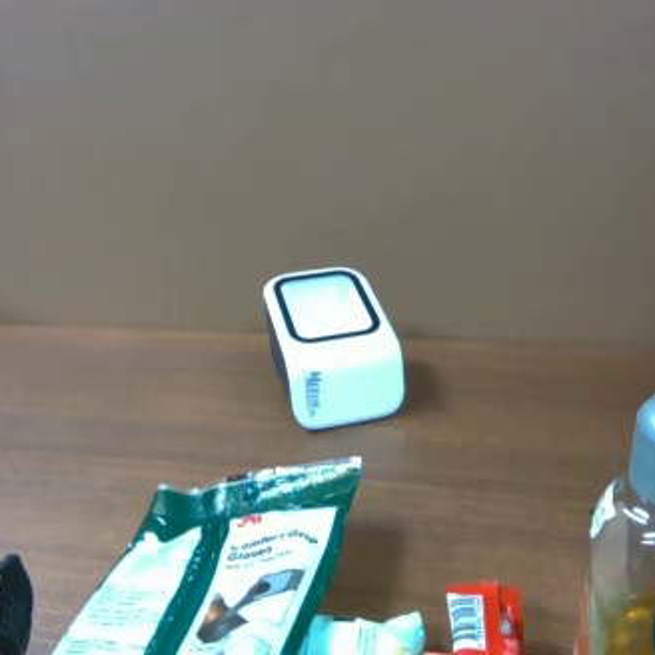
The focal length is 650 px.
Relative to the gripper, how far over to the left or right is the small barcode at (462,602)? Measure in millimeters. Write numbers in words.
fifty-three millimetres right
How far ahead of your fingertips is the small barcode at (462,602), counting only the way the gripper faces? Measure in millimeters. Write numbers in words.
one hundred forty-seven millimetres
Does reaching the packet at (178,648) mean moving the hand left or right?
left
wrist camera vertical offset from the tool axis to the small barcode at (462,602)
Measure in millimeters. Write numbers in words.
one hundred forty-nine millimetres down
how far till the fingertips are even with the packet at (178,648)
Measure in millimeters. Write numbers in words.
one hundred forty millimetres
